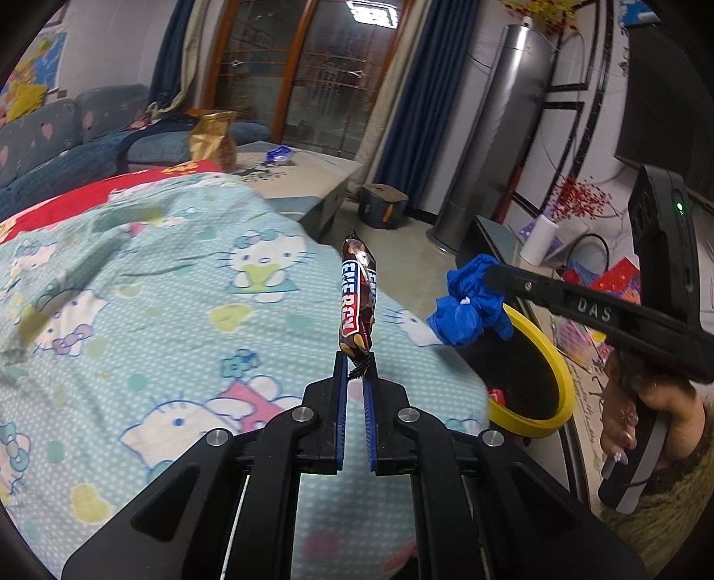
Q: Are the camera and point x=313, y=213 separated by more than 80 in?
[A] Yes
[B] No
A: B
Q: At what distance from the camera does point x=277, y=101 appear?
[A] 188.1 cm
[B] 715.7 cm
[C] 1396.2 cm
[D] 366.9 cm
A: A
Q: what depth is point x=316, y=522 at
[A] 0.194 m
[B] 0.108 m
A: B
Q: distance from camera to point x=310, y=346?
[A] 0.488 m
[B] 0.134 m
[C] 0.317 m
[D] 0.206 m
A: D
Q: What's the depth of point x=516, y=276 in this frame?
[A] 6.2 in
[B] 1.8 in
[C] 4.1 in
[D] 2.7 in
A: A
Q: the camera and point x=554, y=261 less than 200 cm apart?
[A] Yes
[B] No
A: A
